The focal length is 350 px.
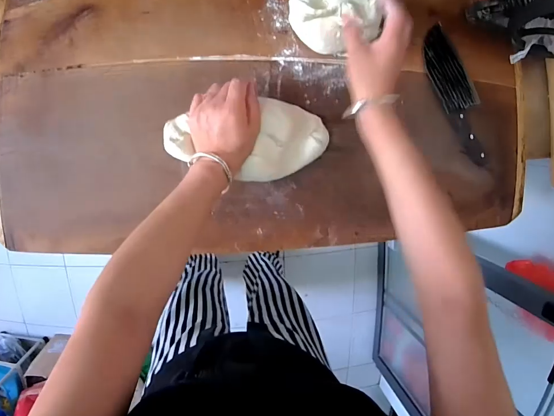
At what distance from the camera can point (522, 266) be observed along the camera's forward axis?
2.296ft

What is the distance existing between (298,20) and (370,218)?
0.311m

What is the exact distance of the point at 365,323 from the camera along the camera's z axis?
4.819ft

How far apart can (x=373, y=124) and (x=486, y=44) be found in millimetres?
410

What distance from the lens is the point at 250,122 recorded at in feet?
1.355

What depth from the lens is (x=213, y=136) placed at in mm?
412

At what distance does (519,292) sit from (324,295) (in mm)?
884

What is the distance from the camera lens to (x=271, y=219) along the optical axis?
0.508 m

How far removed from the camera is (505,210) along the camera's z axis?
0.590 m

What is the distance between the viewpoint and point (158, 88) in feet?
1.469

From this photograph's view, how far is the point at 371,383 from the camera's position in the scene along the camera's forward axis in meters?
1.534

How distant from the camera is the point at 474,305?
0.284 meters

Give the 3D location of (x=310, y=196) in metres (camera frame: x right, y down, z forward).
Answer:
(0.049, -0.017, 0.515)

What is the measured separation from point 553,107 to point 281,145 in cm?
68.6

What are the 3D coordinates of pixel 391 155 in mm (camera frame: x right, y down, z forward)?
(123, -53, 356)

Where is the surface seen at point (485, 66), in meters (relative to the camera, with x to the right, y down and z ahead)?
(0.403, -0.250, 0.535)
